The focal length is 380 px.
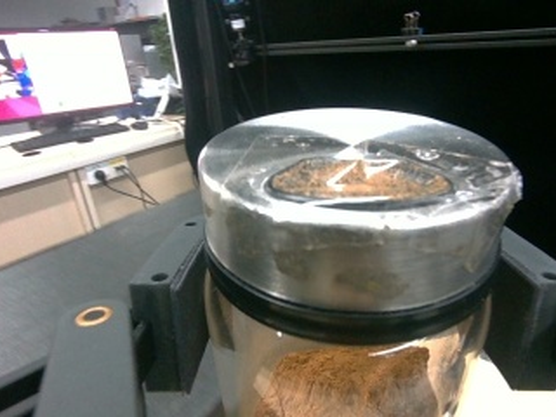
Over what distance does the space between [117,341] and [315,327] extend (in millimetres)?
31

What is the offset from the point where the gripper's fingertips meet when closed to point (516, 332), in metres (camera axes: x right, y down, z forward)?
(0.031, 0.018, -0.039)

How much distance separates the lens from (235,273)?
0.220ft

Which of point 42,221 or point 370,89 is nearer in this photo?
point 370,89

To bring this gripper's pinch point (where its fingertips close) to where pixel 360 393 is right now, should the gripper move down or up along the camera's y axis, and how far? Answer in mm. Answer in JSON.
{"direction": "down", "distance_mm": 24}

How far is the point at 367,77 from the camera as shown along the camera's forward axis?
117.6 cm

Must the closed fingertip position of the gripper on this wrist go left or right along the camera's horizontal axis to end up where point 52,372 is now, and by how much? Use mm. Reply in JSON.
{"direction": "left", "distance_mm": 49}

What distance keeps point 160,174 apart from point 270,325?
1.785 m

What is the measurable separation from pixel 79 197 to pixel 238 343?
1614 millimetres

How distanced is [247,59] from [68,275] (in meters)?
1.043

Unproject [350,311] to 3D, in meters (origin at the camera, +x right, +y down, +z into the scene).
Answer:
(0.012, 0.017, 0.060)

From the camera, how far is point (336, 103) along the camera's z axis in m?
1.275

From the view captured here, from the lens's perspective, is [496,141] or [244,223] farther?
[496,141]

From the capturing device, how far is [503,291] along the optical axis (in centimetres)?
7.6

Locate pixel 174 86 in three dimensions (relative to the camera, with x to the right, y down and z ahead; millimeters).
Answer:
(-514, -614, 1930)

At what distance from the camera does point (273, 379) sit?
7.0 cm

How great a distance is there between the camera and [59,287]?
51.2 cm

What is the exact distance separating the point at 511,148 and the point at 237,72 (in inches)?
37.35

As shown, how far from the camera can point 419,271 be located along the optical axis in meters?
0.057

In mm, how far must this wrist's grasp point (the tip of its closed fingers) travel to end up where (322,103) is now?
1261

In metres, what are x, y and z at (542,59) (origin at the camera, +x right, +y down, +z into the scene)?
(0.661, -0.371, 0.891)

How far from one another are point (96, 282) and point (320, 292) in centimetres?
52.8

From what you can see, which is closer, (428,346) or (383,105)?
(428,346)

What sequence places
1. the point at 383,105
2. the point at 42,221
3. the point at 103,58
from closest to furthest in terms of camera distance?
the point at 383,105 → the point at 42,221 → the point at 103,58

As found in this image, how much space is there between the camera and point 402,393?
6.5 centimetres

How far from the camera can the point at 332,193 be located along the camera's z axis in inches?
2.44

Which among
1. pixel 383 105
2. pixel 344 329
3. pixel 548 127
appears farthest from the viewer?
pixel 383 105
